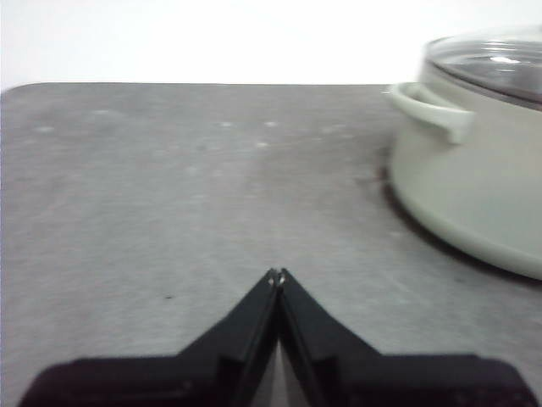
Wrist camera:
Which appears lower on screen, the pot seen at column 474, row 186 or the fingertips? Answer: The fingertips.
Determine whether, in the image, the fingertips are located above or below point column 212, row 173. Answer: Below.
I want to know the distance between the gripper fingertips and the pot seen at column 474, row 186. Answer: About 0.212 m.
